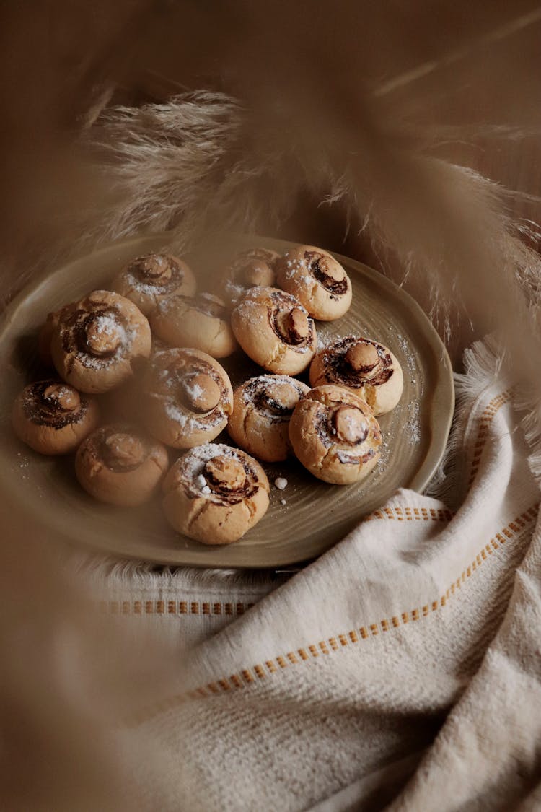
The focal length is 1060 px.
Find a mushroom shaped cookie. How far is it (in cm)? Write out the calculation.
Position in the image: (215, 494)
Endpoints: (163, 504), (267, 483)
Span in the image = sqrt((267 - 163)^2 + (504 - 483)^2) = 106 px
Actual span ≈ 4.8 cm
Depth = focal length * actual span / span in the image = 1060 * 4.8 / 106 = 48.0 cm
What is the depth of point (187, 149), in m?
0.41
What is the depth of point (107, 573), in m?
0.48
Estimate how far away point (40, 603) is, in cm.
30.3
